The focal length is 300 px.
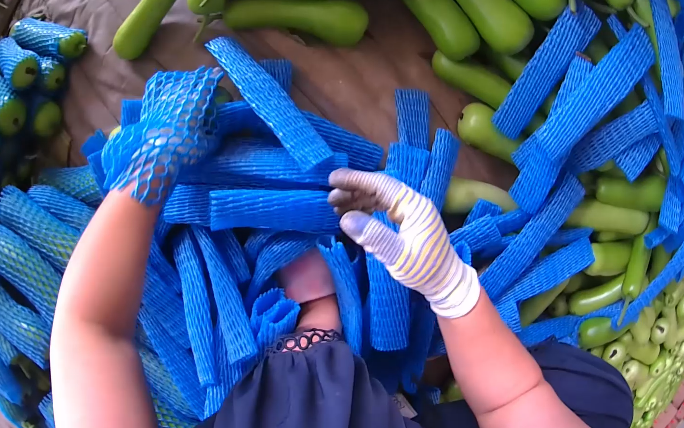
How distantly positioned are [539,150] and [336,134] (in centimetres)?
30.0

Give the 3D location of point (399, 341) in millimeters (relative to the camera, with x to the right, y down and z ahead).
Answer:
(82, 176, 377)

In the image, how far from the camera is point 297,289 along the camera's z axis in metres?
0.410

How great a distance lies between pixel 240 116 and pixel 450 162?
297 mm

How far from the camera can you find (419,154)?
41.7 cm

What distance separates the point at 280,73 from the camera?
0.377 metres

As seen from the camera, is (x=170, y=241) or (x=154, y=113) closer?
(x=154, y=113)

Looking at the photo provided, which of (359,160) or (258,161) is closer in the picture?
(258,161)

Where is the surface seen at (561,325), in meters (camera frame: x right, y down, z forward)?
(0.464, 0.237, 0.462)

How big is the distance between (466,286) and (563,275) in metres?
0.322

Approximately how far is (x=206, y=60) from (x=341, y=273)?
0.375 meters

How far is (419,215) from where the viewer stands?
0.229 m

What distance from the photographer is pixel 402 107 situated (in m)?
0.419

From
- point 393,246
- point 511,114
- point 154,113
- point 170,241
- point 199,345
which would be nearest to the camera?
point 393,246

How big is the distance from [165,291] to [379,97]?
42.8cm

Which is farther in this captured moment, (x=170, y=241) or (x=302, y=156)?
(x=170, y=241)

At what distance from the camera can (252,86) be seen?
32.5 centimetres

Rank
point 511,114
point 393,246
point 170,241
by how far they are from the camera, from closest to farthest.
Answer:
point 393,246 → point 511,114 → point 170,241

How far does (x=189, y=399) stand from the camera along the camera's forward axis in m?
0.358

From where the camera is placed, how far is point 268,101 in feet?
1.068

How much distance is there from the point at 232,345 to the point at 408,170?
32.5 cm

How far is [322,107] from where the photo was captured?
42.2 cm

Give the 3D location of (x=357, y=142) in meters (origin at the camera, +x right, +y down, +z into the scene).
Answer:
(0.023, -0.099, 0.402)
